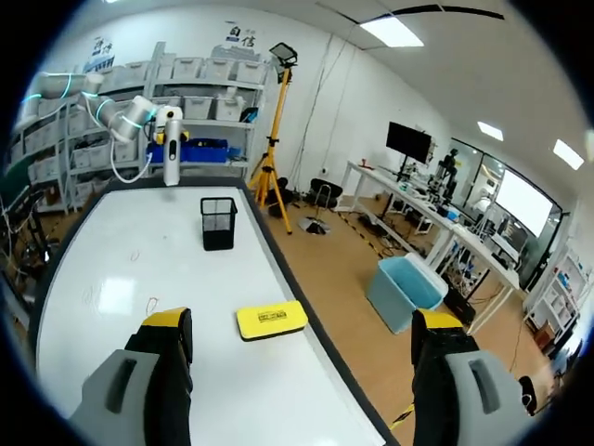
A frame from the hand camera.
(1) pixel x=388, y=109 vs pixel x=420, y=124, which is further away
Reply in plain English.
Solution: Pixel x=420, y=124 is deeper.
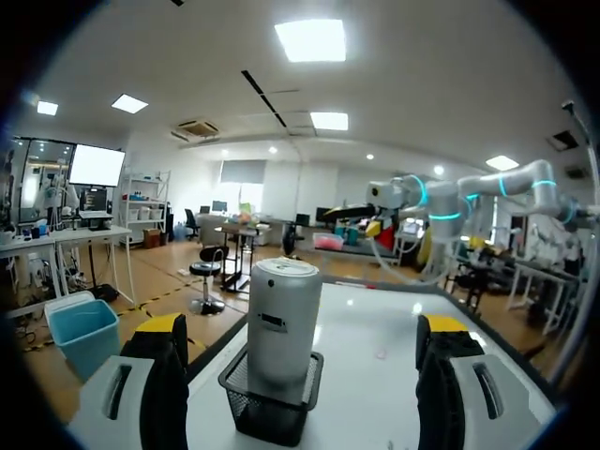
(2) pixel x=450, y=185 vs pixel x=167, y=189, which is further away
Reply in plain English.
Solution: Pixel x=167, y=189 is deeper.
